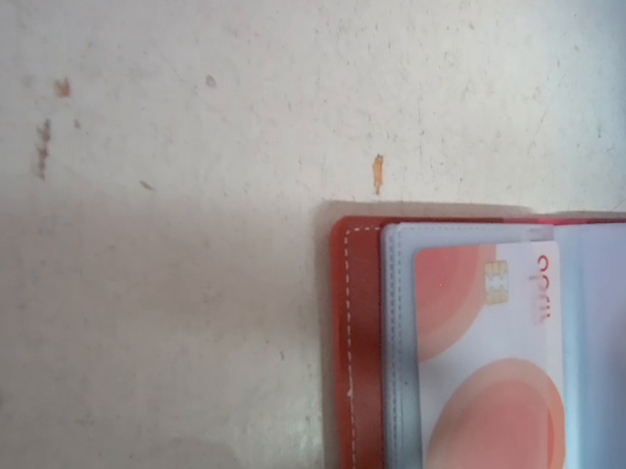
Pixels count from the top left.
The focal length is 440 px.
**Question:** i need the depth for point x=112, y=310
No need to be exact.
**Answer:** Its depth is about 4 in.

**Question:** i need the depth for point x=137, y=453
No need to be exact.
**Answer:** Its depth is about 4 in.

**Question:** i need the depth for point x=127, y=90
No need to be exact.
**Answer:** Its depth is about 4 in.

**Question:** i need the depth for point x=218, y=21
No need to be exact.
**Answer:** Its depth is about 4 in.

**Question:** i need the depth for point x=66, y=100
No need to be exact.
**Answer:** Its depth is about 4 in.

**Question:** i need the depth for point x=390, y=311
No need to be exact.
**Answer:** Its depth is about 4 in.

